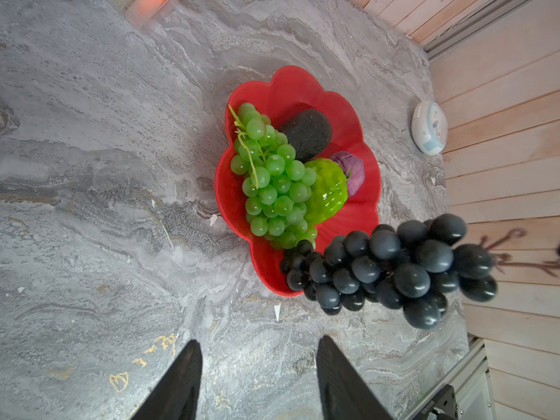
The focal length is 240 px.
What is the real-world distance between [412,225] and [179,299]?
208 mm

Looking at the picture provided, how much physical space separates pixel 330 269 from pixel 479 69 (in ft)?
2.289

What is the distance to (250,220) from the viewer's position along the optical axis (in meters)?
0.243

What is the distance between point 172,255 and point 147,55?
0.622 ft

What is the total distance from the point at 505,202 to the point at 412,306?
0.624 metres

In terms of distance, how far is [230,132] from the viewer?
21.5cm

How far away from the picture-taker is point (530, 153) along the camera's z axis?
564 millimetres

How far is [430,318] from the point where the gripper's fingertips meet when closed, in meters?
0.116

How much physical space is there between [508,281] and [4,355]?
33.89 inches

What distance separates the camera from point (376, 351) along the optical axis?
0.383 meters

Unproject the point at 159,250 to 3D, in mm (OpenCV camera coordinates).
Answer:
(-115, 36, 214)

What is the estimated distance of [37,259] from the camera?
0.533 ft

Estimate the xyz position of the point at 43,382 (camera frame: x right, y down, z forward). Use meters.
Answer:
(-0.175, 0.119, 0.156)

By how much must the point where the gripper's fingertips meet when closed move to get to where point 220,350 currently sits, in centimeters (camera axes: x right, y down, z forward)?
(-5.4, 8.5, 14.3)

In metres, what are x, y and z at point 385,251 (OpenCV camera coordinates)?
(0.073, 0.027, 0.171)

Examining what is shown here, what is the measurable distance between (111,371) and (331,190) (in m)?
0.253

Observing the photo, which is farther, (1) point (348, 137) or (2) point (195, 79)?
(1) point (348, 137)

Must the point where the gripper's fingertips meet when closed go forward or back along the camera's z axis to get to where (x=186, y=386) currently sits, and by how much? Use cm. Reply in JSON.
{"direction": "back", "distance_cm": 2.4}

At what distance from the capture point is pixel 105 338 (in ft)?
0.594

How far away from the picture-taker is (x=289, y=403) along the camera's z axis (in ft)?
0.916

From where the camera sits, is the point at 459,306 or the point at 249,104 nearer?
the point at 249,104

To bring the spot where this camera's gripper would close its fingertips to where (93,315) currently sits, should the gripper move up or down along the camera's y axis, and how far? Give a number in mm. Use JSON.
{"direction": "down", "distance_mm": 29}

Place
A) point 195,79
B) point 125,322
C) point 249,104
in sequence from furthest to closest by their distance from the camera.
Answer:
point 195,79
point 249,104
point 125,322

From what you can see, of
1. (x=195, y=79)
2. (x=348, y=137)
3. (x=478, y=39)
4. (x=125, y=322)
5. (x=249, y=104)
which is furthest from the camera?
(x=478, y=39)

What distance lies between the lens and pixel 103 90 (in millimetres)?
202

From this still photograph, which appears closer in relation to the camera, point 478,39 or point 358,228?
point 358,228

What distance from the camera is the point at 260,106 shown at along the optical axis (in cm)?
25.7
